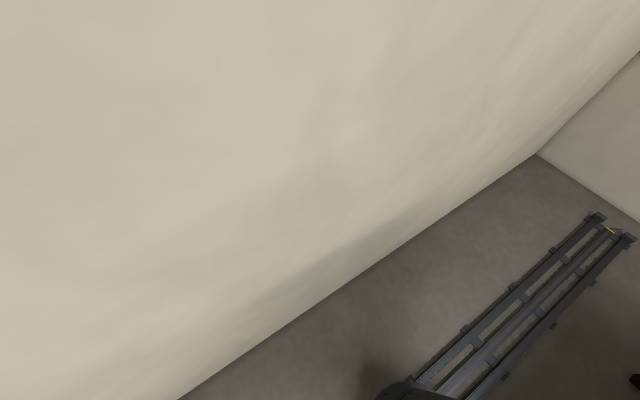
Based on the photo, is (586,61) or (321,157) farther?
(586,61)

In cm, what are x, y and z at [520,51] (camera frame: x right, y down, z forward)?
(51.2, -37.9, 64.8)

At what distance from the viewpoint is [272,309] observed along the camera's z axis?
1.12 metres

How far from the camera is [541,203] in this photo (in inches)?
79.44

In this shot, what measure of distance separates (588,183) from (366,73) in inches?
106.20

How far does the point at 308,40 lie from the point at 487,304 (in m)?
1.90

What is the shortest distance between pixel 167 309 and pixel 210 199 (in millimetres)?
361

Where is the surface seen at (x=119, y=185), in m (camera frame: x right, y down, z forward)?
(-0.242, -0.017, 0.306)

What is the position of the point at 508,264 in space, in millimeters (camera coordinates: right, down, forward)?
(1304, 446, 1754)

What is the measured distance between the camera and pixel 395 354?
1.47m

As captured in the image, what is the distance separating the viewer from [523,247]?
182.0 centimetres

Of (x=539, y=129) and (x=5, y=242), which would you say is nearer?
(x=5, y=242)

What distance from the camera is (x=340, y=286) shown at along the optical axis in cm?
165.5

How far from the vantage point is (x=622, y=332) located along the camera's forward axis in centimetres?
152.5

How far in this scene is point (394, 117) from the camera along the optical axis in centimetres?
54.0

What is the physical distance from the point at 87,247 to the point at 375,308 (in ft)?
5.11

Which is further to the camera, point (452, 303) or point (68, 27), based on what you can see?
point (452, 303)

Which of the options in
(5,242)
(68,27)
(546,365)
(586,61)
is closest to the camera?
(68,27)

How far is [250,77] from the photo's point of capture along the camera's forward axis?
0.30 meters

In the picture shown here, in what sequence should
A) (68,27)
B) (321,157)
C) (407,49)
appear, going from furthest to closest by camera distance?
(321,157)
(407,49)
(68,27)

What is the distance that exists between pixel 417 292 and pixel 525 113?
115.6 cm

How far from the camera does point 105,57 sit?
0.708ft

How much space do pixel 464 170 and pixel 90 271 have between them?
1390mm
